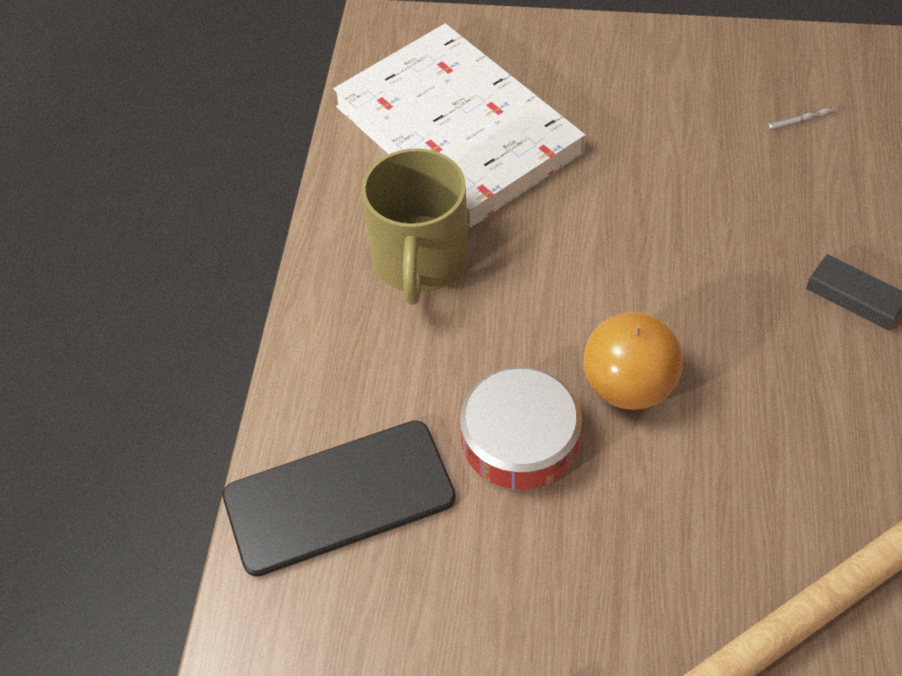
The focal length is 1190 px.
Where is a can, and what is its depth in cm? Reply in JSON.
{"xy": [521, 428], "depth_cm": 82.4}
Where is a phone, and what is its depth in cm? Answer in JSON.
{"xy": [336, 497], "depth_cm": 82.8}
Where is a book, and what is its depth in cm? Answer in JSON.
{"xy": [462, 118], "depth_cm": 101.2}
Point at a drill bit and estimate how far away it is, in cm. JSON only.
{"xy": [799, 118], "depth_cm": 102.1}
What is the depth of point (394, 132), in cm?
100.6
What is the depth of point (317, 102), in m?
2.115
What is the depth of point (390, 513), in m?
0.820
